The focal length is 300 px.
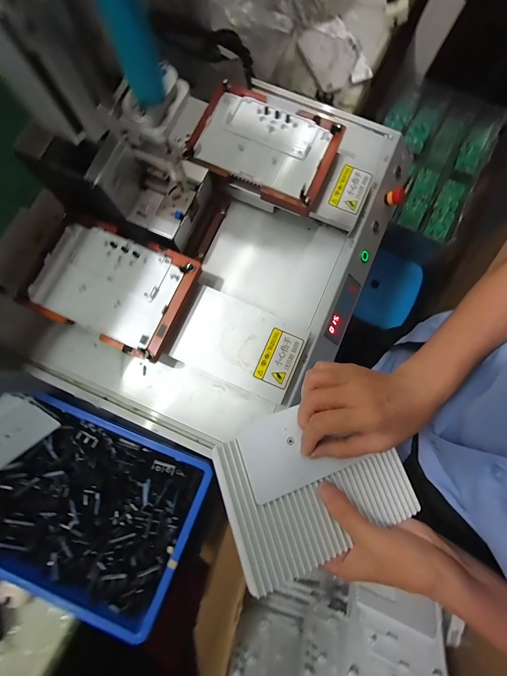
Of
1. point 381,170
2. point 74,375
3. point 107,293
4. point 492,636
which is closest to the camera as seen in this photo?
point 492,636

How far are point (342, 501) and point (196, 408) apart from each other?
9.89 inches

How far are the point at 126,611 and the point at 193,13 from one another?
1.00m

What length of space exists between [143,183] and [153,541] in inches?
22.97

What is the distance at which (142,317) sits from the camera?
1.366 feet

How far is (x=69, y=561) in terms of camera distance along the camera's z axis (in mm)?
497

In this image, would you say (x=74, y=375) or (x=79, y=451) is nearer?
(x=74, y=375)

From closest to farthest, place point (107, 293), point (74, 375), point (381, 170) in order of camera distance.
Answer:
point (107, 293), point (74, 375), point (381, 170)

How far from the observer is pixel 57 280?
0.42 meters

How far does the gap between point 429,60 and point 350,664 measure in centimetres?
147.6

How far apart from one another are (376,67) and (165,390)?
876 millimetres

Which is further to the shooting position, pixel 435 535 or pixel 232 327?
pixel 232 327

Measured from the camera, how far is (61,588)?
0.50m

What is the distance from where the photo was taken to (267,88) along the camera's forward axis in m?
0.55

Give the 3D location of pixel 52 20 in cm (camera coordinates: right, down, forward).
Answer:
(-14.2, -22.4, 21.0)

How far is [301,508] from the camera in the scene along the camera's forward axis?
0.28 meters

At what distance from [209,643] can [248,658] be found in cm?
8.5

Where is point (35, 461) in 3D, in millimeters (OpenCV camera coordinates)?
(-399, 226, 547)

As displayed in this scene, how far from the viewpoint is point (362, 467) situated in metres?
0.30

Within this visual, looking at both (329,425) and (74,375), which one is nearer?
(329,425)

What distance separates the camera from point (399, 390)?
28.1cm

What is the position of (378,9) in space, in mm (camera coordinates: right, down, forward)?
(305, -803, 728)

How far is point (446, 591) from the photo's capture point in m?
0.25
